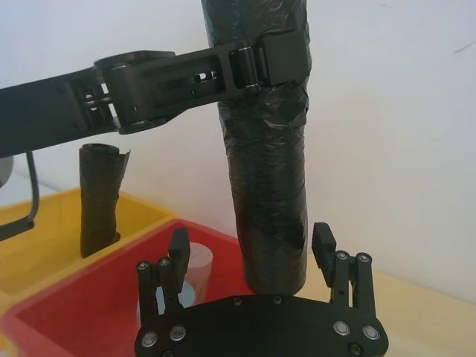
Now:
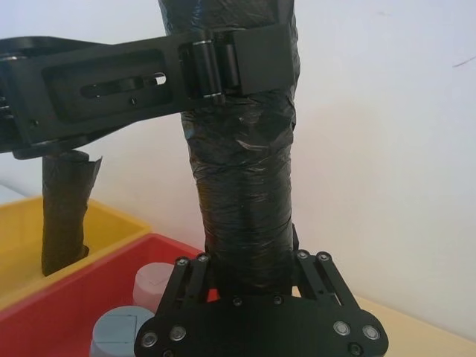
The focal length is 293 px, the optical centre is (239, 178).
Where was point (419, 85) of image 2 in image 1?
[422, 72]
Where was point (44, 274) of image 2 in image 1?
[83, 256]
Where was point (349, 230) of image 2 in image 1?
[359, 211]
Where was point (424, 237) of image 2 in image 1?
[430, 214]
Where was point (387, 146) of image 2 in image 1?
[393, 130]
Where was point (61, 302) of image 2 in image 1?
[103, 276]
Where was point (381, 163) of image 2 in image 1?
[387, 147]
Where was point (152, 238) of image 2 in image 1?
[177, 223]
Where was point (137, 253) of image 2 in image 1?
[164, 236]
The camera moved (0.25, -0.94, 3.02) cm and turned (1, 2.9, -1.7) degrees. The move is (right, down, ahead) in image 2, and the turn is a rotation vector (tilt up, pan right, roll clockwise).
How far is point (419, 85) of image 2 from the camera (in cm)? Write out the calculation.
Match in image 1: (422, 72)
Lens distortion: small
Corrected for the turn = (422, 72) rotated by (-1, -2.9, 1.7) degrees = (404, 86)
Shift in x = 404 − 419 = -15 px
Pixels from centre = 404 − 239 = 165 px
Depth = (focal length × move right − pixels from centre × move ahead) ÷ shift = (293 × 0.25 − 165 × 3.02) ÷ (-15) = (73.25 − 498.3) ÷ (-15) = -425.05 ÷ (-15) = 28.3 cm
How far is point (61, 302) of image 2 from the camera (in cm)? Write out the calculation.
Match in image 1: (103, 276)
Lens distortion: small
Corrected for the turn = (103, 276) rotated by (-1, -2.9, 1.7) degrees = (81, 280)
Shift in y = 280 − 302 = -22 px
Pixels from centre = 280 − 178 = 102 px
Depth = (focal length × move down − pixels from centre × move ahead) ÷ shift = (293 × (-0.94) − 102 × 3.02) ÷ (-22) = (-275.42 − 308.04) ÷ (-22) = -583.46 ÷ (-22) = 26.5 cm
